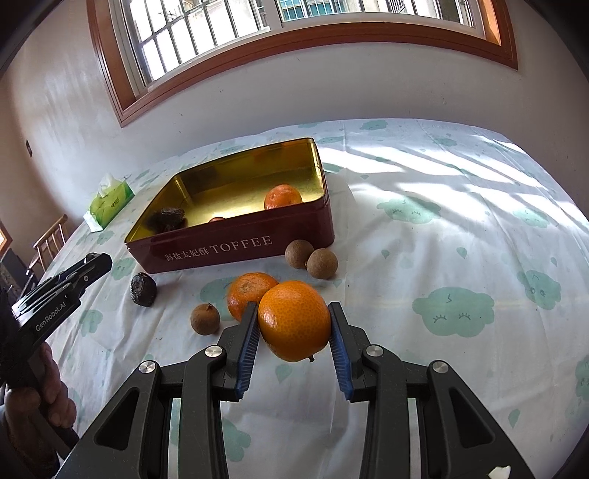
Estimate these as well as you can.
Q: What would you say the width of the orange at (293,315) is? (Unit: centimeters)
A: About 3.3 centimeters across.
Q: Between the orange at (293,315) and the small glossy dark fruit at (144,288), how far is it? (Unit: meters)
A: Roughly 0.184 meters.
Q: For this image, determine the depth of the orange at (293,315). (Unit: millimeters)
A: Roughly 96 millimeters.
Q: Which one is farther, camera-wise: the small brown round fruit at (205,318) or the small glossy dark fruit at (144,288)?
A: That would be the small glossy dark fruit.
